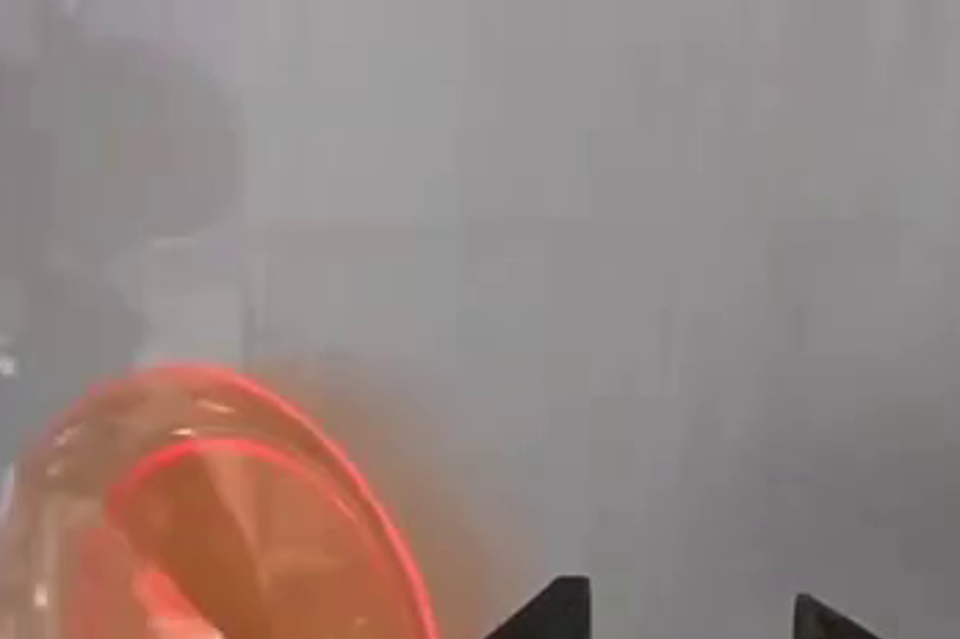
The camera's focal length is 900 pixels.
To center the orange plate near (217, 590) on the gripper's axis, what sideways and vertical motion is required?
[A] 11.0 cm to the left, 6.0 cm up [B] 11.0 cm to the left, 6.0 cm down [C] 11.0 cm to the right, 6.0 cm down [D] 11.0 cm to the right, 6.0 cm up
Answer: B
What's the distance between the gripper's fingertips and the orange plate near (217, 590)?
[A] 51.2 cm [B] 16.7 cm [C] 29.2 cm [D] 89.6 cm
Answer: B
